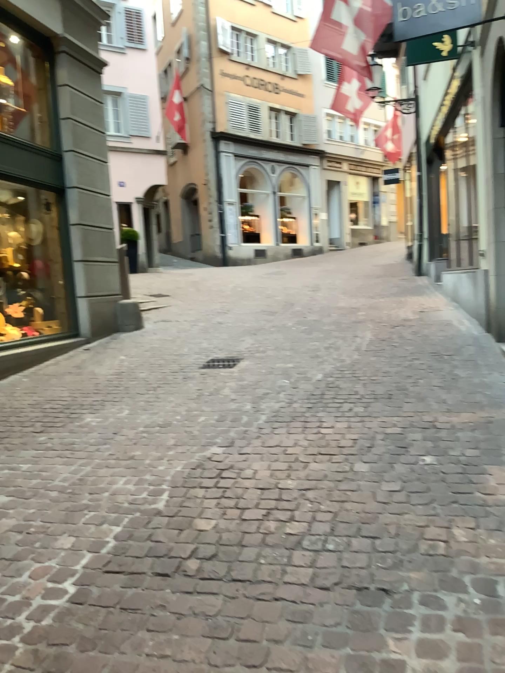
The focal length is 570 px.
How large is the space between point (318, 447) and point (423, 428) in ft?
2.14

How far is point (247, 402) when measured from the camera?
4.24m

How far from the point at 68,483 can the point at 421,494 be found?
72.6 inches

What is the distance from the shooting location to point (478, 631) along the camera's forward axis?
5.53 feet

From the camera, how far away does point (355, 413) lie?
149 inches

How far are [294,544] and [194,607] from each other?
49cm

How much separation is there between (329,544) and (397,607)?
443 millimetres

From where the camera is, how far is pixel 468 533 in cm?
220

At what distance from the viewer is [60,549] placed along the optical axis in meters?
2.41

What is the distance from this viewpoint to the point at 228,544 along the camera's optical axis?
7.60 ft

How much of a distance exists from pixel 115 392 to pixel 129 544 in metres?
2.61

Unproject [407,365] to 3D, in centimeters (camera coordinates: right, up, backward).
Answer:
(133, -31, -481)

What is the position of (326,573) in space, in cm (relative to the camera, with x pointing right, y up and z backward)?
(27, -89, -205)

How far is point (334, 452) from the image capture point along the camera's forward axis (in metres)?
3.15

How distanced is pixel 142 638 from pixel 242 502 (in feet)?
3.01

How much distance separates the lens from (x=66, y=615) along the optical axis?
6.49 ft

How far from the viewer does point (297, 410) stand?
156 inches

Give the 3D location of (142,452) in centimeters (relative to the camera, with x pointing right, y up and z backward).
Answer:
(-66, -75, -343)
